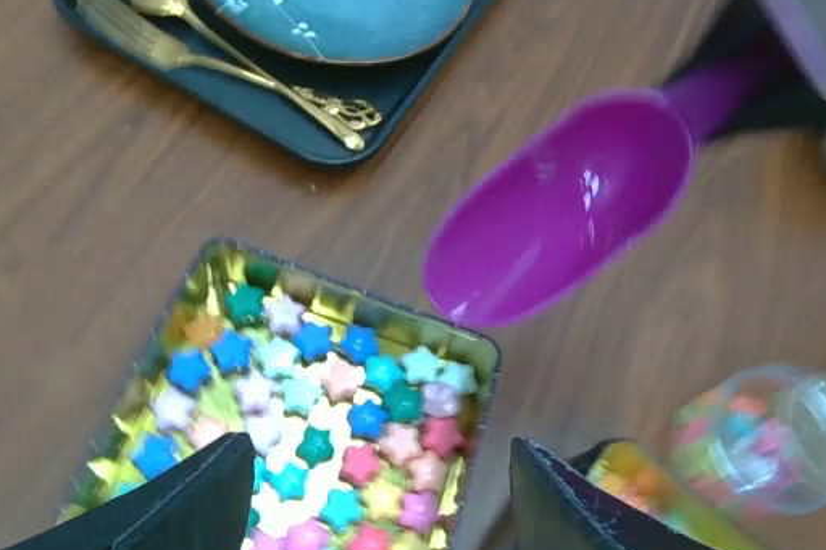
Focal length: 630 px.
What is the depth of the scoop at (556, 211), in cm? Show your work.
True size ≈ 16.3 cm
Edge pixels: (436, 306), (766, 46)
Size in the image = √((766 − 436)² + (306 − 46)²) = 420 px
Distance = focal length × true size ÷ size in the image = 630 × 16.3 ÷ 420 = 24.4 cm
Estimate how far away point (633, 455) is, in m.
0.335
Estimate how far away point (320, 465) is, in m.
0.334
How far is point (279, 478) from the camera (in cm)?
32.4
